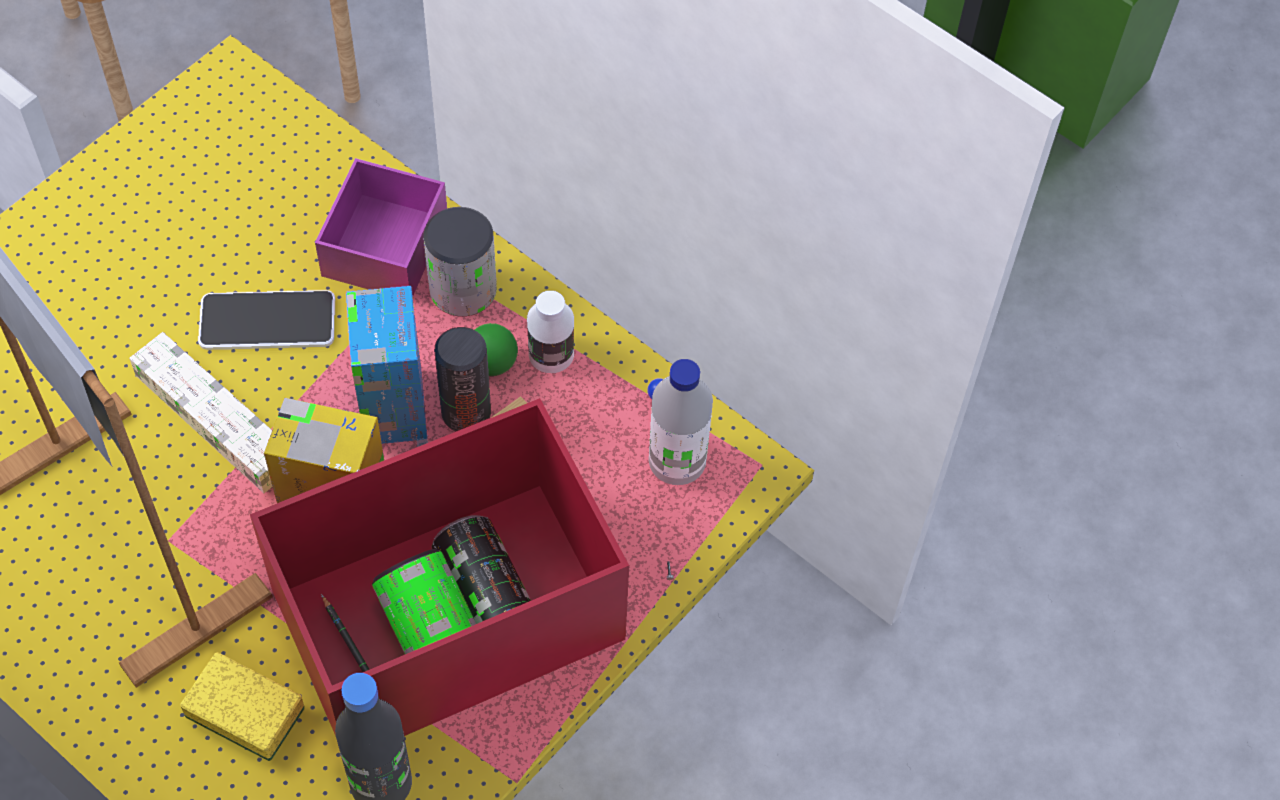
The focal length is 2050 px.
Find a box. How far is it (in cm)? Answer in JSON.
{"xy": [205, 407], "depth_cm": 214.2}
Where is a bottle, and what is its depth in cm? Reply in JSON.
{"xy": [372, 743], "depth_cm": 183.3}
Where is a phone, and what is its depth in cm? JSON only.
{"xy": [267, 320], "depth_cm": 223.4}
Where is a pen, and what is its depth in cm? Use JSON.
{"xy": [345, 635], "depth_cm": 202.6}
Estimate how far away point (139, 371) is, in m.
2.18
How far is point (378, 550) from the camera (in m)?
2.10
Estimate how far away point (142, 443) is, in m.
2.16
